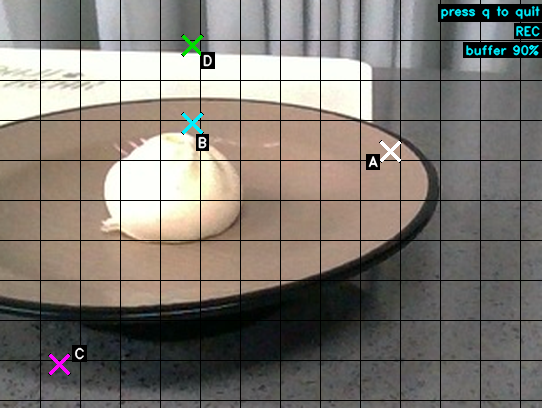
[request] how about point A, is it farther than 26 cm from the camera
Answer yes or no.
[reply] Yes.
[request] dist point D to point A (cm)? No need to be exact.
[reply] 48 cm.
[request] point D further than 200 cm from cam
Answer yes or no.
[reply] No.
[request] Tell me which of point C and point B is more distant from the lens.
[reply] Point B.
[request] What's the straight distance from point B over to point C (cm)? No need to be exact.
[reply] 17 cm.
